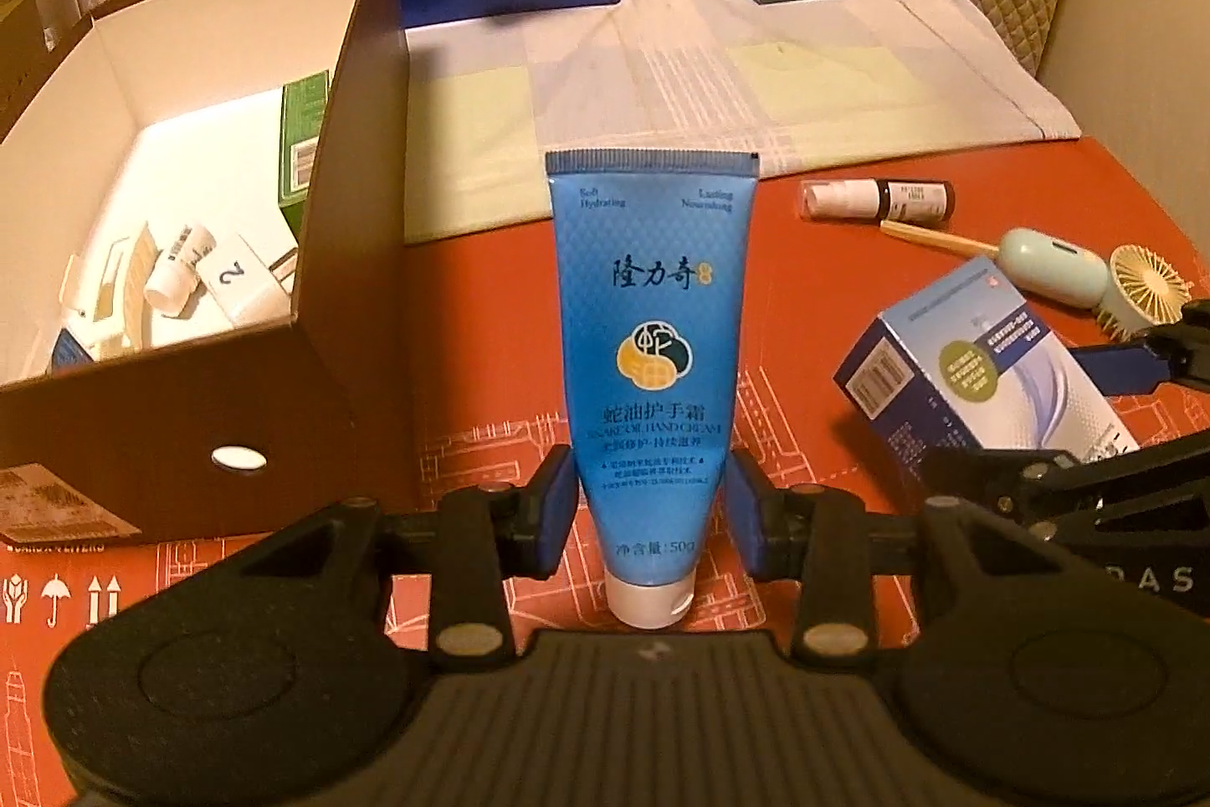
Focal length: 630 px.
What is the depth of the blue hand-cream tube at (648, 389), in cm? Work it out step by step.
Real span ≈ 3.9 cm
Opposite edges: (565, 389), (735, 389)
Span in the image = 735 - 565 = 170 px
Distance from the camera = focal length × real span / span in the image = 630 × 3.9 / 170 = 14.5 cm
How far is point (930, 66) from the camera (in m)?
0.45
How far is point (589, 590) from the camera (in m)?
0.20
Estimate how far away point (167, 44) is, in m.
0.31
